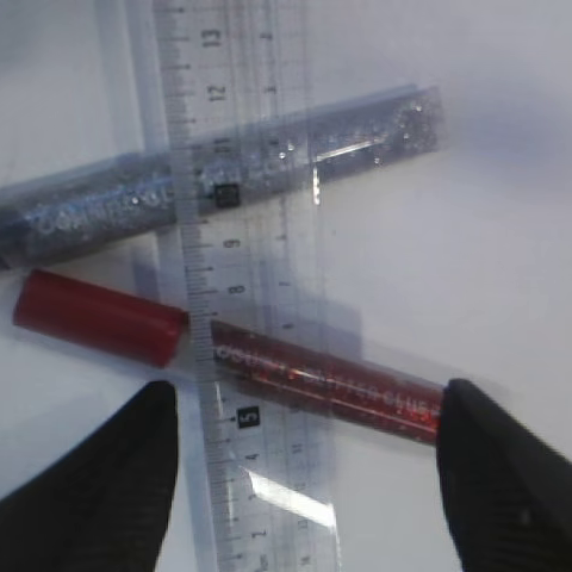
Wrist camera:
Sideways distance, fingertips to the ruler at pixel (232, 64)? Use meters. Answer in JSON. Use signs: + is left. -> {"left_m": 0.016}
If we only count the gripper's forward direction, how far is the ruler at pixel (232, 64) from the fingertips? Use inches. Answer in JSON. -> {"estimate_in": 1.2}
